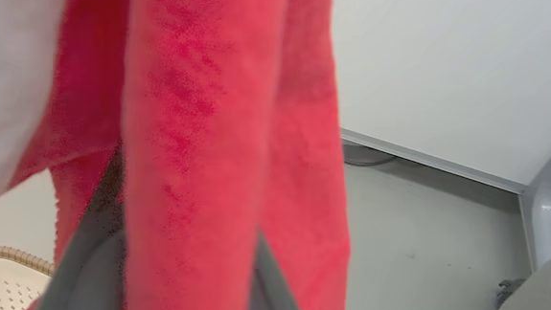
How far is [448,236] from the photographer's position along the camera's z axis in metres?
0.761

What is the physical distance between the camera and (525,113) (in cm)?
67.6

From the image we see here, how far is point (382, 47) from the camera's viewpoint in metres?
0.657

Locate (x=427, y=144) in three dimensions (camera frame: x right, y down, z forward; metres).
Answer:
(0.218, -0.017, 0.750)

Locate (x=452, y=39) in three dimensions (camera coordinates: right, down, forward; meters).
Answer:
(0.216, -0.145, 0.629)

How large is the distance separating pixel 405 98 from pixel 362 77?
0.066m

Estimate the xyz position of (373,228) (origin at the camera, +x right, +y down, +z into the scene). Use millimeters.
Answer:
(138, 107, 745)

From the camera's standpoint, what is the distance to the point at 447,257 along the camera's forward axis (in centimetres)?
73.4

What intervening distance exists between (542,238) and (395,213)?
7.25 inches

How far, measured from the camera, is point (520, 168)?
29.04 inches

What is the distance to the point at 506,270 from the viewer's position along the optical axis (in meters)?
0.740

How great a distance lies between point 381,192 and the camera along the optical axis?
795 mm

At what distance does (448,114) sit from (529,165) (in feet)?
0.438

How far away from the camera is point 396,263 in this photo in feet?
2.332

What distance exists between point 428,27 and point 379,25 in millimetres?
57

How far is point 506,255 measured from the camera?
2.488 ft
